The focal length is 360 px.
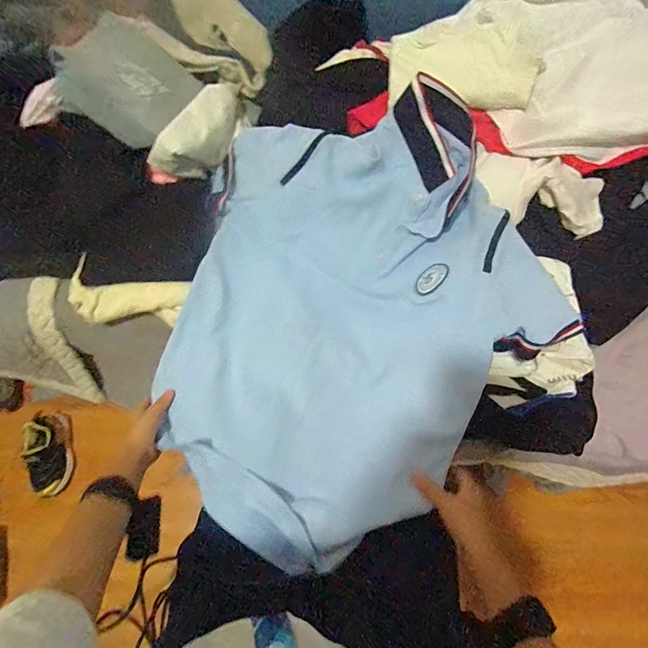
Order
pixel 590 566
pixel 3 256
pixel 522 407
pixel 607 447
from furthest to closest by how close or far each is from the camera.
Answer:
pixel 590 566, pixel 3 256, pixel 607 447, pixel 522 407

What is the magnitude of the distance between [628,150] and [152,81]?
0.713m

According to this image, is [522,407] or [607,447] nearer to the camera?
[522,407]

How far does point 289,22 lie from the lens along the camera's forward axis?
62.2 centimetres

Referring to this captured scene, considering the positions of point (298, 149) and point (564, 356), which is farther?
point (298, 149)

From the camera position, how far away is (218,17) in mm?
624

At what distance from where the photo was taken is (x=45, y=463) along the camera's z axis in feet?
2.879

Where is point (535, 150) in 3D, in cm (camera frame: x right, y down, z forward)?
(30.7, -25.1, 52.6)

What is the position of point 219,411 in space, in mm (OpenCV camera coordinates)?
(-139, 116, 481)

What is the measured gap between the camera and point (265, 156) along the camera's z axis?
56.7 centimetres

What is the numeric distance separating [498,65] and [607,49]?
0.152m

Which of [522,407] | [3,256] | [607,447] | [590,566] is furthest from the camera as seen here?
[590,566]

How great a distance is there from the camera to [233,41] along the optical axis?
2.105 ft

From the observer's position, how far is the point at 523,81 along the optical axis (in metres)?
0.514

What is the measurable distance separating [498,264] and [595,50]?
34.4 centimetres

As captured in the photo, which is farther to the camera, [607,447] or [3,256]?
[3,256]

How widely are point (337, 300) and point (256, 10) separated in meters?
0.516

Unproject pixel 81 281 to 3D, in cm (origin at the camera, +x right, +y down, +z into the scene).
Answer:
(-39.7, -6.9, 59.6)

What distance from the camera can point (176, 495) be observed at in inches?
37.16

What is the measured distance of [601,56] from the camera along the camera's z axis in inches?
20.15

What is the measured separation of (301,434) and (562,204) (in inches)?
18.89

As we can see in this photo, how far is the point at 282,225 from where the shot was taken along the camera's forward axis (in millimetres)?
563

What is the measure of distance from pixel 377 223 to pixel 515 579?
32.35 inches
